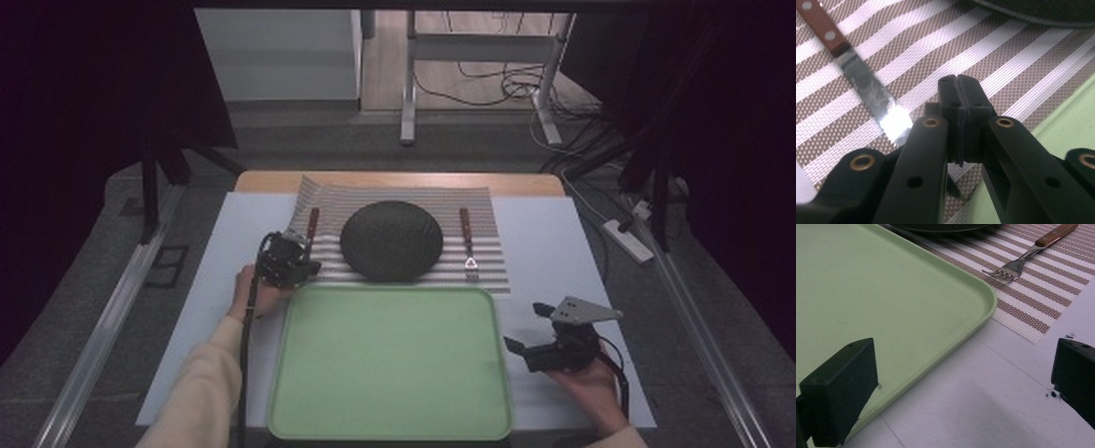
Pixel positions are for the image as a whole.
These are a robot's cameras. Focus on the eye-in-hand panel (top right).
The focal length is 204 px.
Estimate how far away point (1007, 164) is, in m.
0.06
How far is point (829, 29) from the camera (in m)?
0.12
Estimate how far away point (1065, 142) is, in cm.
11.0
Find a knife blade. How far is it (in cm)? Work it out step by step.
Location: (861, 86)
Edge pixels: (843, 75), (863, 59)
Apparent size = √((863 − 843)² + (75 − 59)²) = 26 px
True size ≈ 1.5 cm
Depth = focal length × true size ÷ apparent size = 204 × 1.5 ÷ 26 = 11.8 cm
